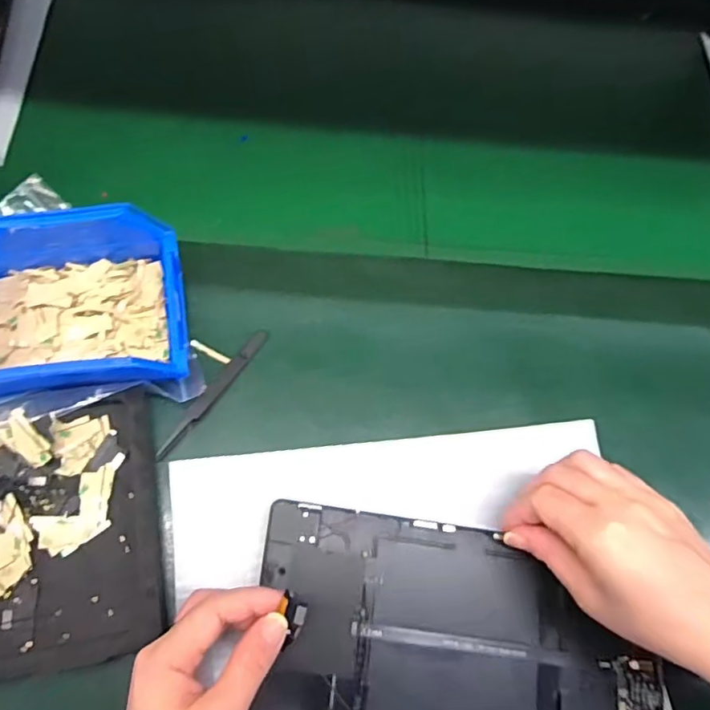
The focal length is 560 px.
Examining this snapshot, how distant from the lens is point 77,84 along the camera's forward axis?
469mm

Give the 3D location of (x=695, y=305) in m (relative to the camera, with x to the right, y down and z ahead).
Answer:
(0.250, -0.038, 0.458)

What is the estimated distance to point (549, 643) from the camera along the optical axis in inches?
13.78

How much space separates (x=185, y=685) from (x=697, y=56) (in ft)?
2.299

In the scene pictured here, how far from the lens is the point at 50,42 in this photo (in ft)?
1.566

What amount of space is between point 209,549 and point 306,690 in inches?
3.86

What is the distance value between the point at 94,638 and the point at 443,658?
203 millimetres

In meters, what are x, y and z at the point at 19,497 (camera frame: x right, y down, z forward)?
(-0.210, 0.089, 0.323)

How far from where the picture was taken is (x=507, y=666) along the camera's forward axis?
1.119ft

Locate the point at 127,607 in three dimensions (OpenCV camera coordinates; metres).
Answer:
(-0.136, 0.148, 0.314)

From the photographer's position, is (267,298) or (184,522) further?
(267,298)

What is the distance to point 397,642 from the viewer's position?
0.335 metres

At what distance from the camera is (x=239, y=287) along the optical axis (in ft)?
1.344

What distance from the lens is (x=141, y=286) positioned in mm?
377

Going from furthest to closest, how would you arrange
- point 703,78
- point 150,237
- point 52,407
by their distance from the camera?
point 703,78
point 150,237
point 52,407

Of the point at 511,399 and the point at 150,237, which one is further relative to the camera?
the point at 511,399

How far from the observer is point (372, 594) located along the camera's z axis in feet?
1.113

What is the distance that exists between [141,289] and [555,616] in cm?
33.8

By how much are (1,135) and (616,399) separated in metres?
0.533

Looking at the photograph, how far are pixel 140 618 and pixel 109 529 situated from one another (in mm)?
56

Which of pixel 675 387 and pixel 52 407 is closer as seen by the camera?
pixel 52 407

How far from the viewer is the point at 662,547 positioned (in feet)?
0.986

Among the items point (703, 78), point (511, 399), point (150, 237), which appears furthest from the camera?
point (703, 78)
